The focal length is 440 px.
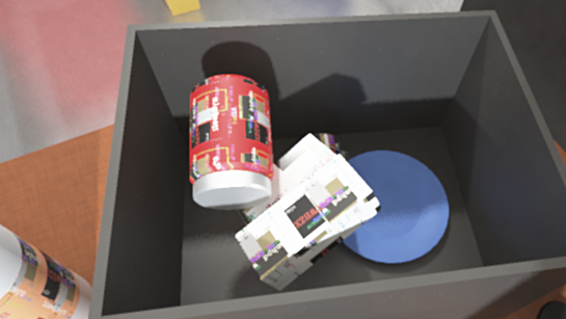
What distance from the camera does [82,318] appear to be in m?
0.532

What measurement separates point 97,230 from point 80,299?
4.17 inches

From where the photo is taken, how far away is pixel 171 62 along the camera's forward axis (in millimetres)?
519

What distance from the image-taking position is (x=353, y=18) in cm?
47.9

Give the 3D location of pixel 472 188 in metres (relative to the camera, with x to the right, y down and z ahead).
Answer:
(0.255, 0.039, 0.561)

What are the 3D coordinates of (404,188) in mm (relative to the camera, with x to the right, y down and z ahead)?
(173, 41, 604)

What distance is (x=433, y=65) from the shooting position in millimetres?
542

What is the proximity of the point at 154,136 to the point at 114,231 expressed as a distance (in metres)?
0.158

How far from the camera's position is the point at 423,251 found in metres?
0.544

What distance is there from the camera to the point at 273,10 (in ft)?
6.013

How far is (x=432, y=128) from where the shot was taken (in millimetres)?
659

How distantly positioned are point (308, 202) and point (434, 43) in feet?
0.881

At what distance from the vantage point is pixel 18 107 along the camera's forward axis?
1620 mm

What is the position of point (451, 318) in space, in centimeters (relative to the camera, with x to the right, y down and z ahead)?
(19.0, 17.9, 47.0)

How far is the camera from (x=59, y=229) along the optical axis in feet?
2.001
